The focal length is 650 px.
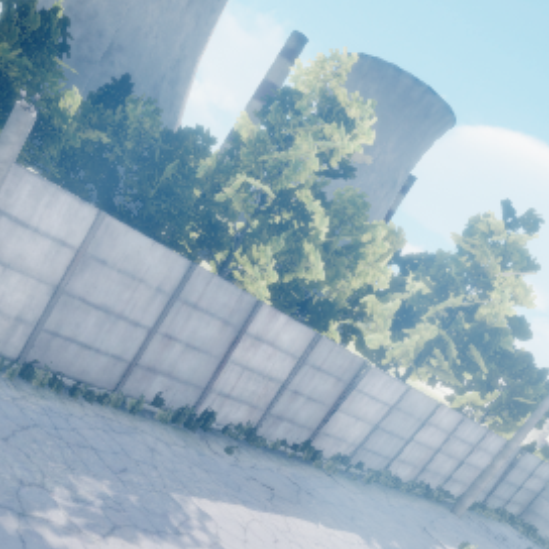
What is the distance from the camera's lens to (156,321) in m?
15.4

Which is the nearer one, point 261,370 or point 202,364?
point 202,364

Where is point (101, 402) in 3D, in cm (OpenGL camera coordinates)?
(-391, -291, -1406)

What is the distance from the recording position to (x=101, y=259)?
44.9ft

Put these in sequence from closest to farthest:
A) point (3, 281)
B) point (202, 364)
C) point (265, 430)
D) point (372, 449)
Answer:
point (3, 281), point (202, 364), point (265, 430), point (372, 449)

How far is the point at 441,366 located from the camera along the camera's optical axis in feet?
93.8

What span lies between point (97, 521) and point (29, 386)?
4364 millimetres

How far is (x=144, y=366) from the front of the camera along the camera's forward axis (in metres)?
15.8

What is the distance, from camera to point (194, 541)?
10.5 meters

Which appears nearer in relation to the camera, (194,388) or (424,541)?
(194,388)

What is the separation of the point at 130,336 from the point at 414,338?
16601mm

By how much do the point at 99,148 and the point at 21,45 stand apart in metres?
3.41

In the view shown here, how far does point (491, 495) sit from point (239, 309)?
24118 millimetres

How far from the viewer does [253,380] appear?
61.6ft

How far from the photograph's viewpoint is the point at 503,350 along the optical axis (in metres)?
27.4

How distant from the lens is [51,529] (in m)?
8.05

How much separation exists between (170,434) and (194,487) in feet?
8.08

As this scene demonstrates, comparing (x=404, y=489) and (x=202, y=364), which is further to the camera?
(x=404, y=489)

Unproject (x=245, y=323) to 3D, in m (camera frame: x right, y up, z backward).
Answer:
(-0.84, -1.40, -17.66)

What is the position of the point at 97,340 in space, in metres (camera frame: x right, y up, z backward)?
(-4.07, -1.51, -14.44)

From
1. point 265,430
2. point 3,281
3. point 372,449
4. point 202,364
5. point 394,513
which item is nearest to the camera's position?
point 3,281

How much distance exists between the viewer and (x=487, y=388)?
42389mm

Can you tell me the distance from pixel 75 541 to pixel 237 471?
7.82 m
